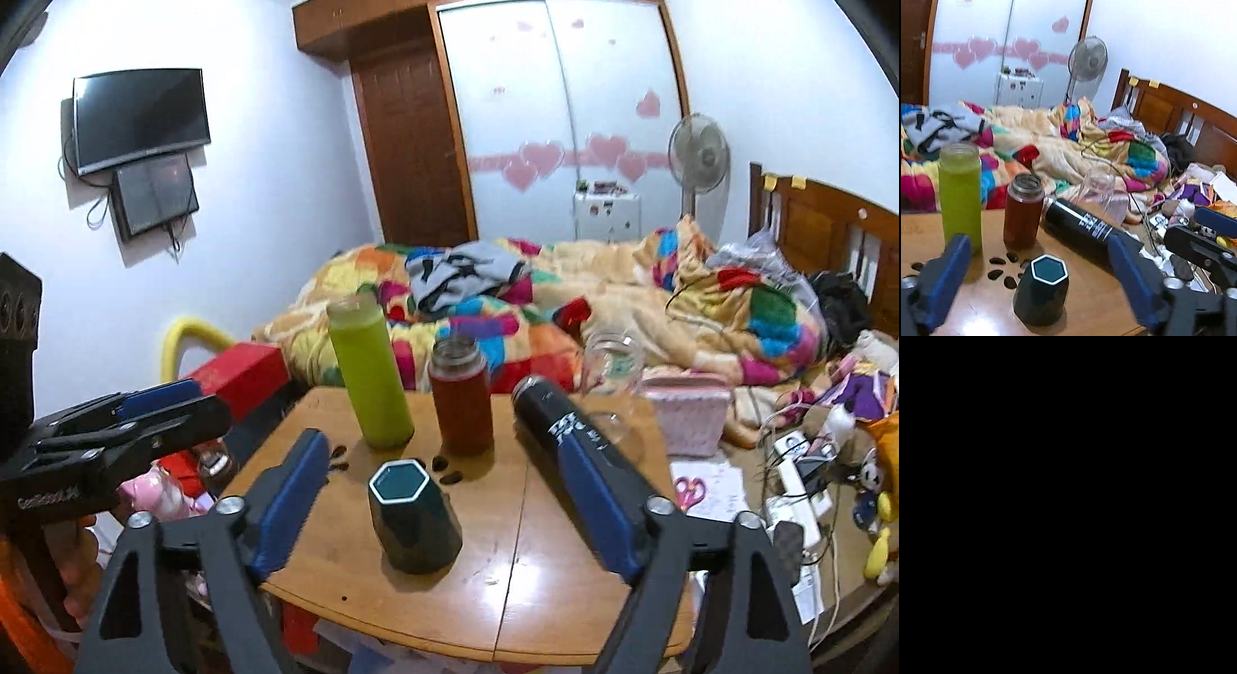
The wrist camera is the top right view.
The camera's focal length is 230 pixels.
The tall green bottle @ (960, 202) lies at a distance from the black flask @ (1083, 229) of about 21 centimetres.
Weighing the black flask @ (1083, 229) against the tall green bottle @ (960, 202) for camera distance, the nearer is the tall green bottle.
The width across the red-brown flask @ (1023, 212) works out to 6 centimetres.
Comparing how far the red-brown flask @ (1023, 212) and the dark green hexagonal cup @ (1041, 291) are from the camera, the nearer is the dark green hexagonal cup.
